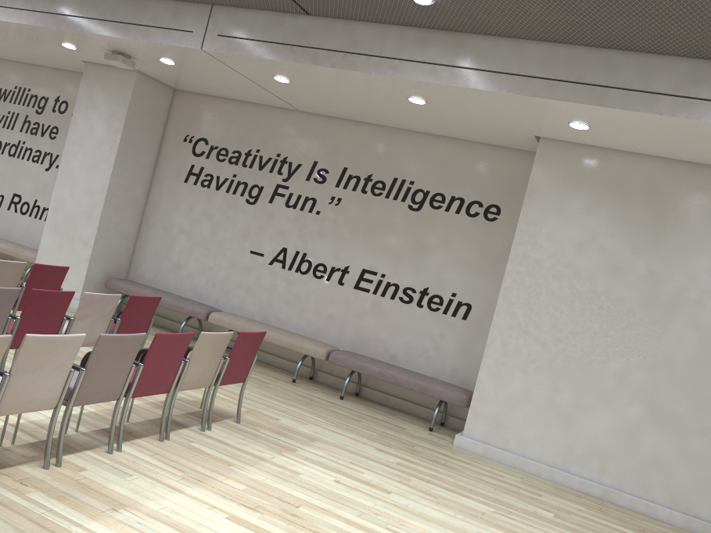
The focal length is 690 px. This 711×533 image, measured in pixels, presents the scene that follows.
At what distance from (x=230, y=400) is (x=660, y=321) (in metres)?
4.41

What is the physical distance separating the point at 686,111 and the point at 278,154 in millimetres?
5650

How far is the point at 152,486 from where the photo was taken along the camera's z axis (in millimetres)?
4492

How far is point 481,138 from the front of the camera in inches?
330

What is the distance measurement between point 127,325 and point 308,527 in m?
2.97

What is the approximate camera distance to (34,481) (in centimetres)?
413

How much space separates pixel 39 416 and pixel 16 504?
5.08 feet

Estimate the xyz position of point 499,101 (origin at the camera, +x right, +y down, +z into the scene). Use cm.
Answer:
(136, -155, 652)

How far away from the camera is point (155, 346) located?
4.95 m

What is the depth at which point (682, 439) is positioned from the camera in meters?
6.79

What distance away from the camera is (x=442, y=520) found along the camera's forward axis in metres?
5.25

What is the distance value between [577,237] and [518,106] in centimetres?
165

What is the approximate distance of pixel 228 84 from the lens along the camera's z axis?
9.10 metres

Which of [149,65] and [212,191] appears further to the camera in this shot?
[212,191]

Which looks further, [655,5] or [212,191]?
[212,191]

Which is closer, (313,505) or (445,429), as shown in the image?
(313,505)

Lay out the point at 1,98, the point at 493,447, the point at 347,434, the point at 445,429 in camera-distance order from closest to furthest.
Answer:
the point at 347,434
the point at 493,447
the point at 445,429
the point at 1,98

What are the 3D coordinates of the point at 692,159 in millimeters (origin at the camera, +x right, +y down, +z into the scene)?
(3304, -1054, 6786)

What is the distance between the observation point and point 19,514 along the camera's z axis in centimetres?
369

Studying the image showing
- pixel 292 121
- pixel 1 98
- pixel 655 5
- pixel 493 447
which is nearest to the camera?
pixel 655 5

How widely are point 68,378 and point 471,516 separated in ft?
10.5

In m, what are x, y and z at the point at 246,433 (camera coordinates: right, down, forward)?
(-0.96, 1.47, 6.14)

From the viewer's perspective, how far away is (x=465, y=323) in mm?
8568
